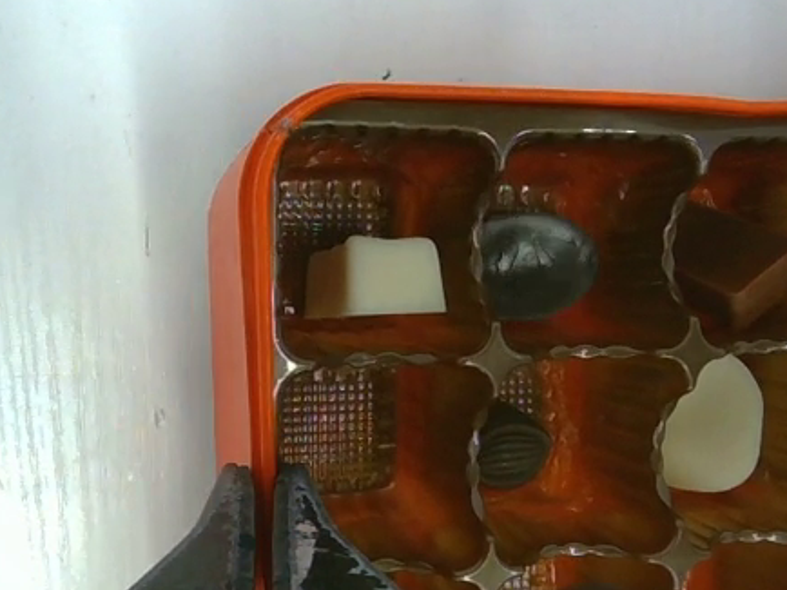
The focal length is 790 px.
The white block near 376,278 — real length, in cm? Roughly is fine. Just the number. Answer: 3
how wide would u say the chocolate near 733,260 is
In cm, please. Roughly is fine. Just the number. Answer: 3
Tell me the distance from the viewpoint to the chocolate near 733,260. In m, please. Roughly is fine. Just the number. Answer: 0.18
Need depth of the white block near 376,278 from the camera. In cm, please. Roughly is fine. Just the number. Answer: 17
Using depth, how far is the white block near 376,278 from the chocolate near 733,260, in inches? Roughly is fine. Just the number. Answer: 3
